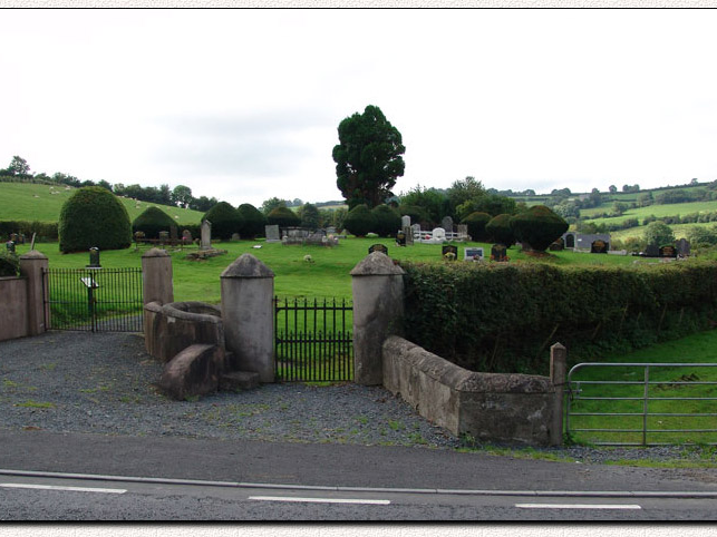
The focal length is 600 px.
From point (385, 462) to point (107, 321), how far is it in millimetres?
13283

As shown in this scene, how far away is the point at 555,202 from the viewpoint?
75.9 m

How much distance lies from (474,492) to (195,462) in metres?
2.77

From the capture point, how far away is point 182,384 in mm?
9500

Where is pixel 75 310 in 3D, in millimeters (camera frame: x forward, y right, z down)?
(18000, -8413, 1240)

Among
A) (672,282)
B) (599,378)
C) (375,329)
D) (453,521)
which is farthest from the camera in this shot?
(672,282)

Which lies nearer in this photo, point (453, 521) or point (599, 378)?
point (453, 521)

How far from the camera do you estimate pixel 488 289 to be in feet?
42.3

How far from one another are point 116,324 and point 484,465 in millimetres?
12963

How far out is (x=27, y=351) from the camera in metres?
13.0

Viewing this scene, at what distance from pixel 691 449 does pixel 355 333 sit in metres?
5.38

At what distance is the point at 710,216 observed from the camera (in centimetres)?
1961

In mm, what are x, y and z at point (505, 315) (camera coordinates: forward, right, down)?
(13318, 3248, 1044)

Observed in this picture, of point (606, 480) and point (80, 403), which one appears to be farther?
point (80, 403)

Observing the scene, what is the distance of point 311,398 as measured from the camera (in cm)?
974

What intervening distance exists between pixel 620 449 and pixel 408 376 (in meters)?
3.08

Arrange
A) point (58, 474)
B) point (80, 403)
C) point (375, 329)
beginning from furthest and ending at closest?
1. point (375, 329)
2. point (80, 403)
3. point (58, 474)

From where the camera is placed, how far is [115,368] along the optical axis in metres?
11.4

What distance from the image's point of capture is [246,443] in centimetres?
705

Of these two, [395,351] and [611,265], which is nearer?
[395,351]

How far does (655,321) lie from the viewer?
17375 millimetres

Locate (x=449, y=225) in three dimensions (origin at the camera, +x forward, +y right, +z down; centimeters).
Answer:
(4865, 737, -346)

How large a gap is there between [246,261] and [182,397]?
2.63m
